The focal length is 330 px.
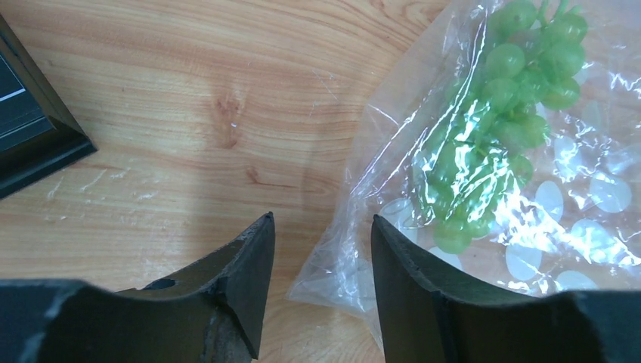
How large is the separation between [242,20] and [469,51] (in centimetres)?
12.6

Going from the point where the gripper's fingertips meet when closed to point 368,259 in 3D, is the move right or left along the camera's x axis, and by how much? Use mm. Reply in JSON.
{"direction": "right", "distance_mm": 23}

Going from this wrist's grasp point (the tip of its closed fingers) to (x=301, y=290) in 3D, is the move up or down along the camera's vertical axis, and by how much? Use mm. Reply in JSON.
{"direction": "down", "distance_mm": 35}

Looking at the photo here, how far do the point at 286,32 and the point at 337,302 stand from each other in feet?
0.471

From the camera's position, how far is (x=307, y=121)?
0.172 meters

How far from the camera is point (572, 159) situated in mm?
216

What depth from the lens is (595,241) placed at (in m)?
0.216

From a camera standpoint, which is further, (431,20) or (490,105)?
(431,20)

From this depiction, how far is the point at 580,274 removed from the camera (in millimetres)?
210

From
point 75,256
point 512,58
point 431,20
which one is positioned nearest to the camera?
point 75,256

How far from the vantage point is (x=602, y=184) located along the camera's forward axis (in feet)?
0.730

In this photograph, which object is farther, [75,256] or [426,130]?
[426,130]

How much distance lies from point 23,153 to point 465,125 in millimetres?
189

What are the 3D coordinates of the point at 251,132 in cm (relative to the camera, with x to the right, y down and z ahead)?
(-3.7, -2.6, 16.2)

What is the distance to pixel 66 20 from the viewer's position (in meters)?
0.144

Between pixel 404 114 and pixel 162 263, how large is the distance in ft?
0.468

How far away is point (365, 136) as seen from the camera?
0.179 meters

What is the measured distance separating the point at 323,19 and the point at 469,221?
0.439 ft

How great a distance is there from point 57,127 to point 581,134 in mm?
291

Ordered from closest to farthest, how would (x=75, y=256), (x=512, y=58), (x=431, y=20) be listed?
1. (x=75, y=256)
2. (x=512, y=58)
3. (x=431, y=20)

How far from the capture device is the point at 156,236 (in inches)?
5.71

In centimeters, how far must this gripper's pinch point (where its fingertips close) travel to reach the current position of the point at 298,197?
2.3

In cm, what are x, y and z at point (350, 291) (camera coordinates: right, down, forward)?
(1.2, 5.4, 16.5)

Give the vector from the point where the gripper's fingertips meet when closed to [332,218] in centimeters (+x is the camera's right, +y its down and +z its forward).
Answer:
(0.5, 0.0, 2.0)

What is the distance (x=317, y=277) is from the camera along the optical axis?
0.164 meters

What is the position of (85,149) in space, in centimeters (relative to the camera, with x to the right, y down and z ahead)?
(-10.3, -1.5, 13.8)
